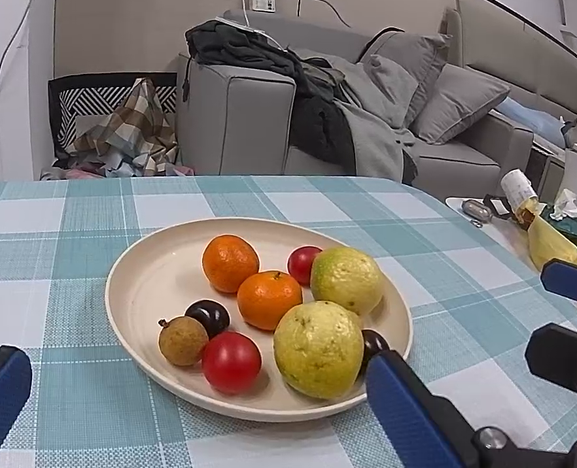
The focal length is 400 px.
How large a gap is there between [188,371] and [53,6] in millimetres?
1658

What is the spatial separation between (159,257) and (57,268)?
3.17 inches

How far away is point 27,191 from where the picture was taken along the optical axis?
36.7 cm

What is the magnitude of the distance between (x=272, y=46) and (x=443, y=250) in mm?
876

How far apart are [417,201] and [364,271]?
33.6 centimetres

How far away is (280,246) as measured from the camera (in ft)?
1.088

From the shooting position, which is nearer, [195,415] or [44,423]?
[44,423]

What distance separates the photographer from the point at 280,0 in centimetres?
168.7

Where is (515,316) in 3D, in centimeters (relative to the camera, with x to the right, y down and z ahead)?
(22.0, 7.5, 33.3)

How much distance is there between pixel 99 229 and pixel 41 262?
0.070m

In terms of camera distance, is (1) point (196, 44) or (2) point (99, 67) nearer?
(1) point (196, 44)

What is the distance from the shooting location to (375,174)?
47.52 inches

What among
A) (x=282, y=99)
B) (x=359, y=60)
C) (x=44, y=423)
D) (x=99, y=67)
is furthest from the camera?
(x=359, y=60)

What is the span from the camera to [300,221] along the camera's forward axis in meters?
0.423

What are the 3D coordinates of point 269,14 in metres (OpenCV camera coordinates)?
(-0.041, -0.986, 1.628)

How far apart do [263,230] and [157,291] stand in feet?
0.348

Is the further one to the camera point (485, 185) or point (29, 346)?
point (485, 185)

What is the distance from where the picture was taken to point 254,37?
3.480ft

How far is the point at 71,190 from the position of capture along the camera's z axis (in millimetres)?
388

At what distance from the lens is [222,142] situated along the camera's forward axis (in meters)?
1.028

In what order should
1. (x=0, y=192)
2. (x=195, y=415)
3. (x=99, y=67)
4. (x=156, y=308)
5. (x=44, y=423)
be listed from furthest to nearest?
(x=99, y=67)
(x=0, y=192)
(x=156, y=308)
(x=195, y=415)
(x=44, y=423)

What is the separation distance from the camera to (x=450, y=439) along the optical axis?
7.4cm

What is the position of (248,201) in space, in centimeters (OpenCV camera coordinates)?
(-4.3, -3.6, 44.1)
